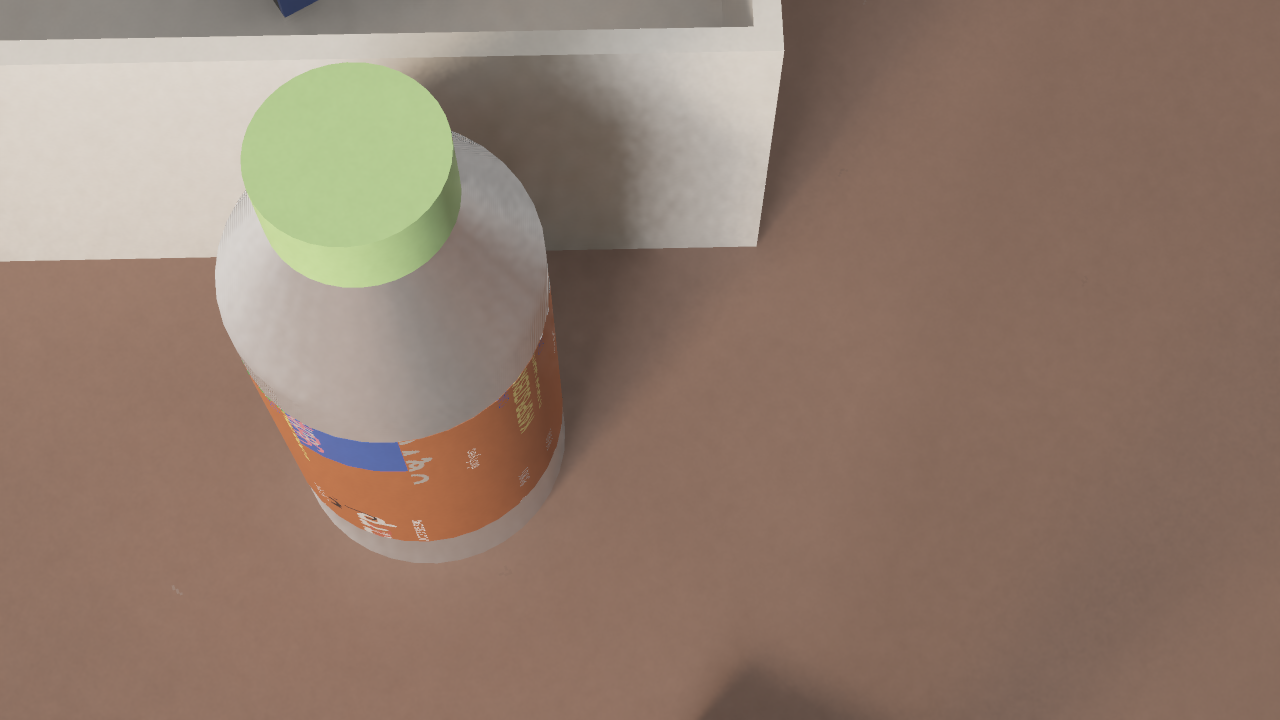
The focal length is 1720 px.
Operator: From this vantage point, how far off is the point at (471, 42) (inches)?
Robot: 11.8 inches
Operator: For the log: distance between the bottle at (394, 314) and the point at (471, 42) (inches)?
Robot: 2.6 inches
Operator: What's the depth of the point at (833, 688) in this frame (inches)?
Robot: 13.0 inches
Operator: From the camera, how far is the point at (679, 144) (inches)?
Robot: 12.9 inches
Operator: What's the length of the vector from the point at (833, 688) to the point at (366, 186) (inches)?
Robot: 5.7 inches
